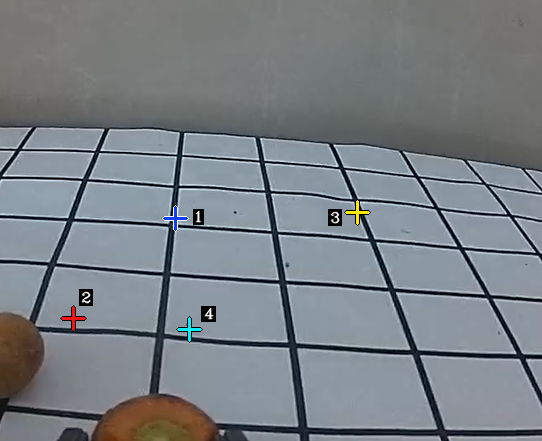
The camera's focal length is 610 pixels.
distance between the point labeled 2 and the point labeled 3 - 16 centimeters.
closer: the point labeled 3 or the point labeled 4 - The point labeled 4.
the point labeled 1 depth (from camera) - 29 centimeters.
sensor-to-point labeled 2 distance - 22 centimeters.
